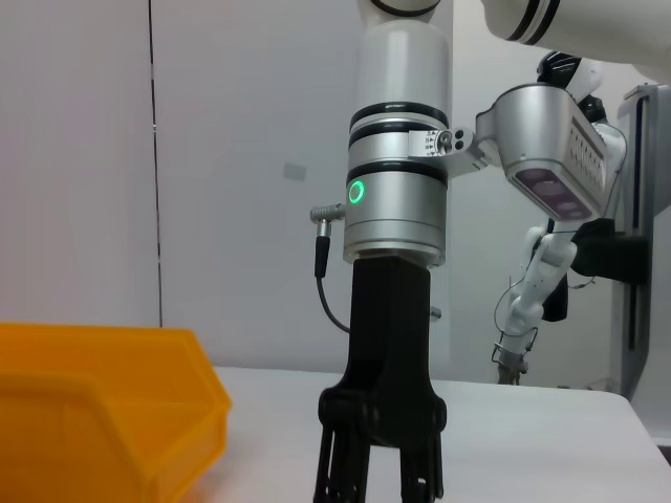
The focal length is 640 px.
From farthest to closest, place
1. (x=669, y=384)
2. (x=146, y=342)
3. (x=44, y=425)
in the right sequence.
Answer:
(x=669, y=384)
(x=146, y=342)
(x=44, y=425)

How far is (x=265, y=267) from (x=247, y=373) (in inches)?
5.56

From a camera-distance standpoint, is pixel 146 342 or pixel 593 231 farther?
pixel 593 231

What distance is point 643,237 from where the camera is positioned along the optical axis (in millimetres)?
1827

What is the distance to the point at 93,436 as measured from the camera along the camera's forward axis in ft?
1.301

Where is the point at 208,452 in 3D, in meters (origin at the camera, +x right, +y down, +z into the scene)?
(-0.090, 0.149, 0.481)

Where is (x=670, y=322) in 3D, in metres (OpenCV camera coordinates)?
(0.951, 0.190, 1.795)

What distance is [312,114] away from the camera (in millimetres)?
830

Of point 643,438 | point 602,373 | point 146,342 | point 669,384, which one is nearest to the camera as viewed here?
point 146,342

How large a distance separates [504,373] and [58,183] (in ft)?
5.062

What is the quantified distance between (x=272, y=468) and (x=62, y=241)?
35.1 cm

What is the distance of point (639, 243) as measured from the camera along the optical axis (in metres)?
1.822

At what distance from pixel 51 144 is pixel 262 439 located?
38.1cm

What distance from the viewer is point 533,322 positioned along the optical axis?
1.848m

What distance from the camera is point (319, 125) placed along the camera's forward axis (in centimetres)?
82.9

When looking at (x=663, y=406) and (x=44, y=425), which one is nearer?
(x=44, y=425)

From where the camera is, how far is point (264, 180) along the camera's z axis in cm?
85.1

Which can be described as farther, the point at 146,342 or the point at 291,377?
the point at 291,377

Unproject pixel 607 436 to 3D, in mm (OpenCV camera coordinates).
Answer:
(258, 169, 598)

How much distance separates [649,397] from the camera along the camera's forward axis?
182.9 cm

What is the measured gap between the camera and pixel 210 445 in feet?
1.586

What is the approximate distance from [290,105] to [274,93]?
27mm

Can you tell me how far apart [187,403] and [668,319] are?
1661 mm
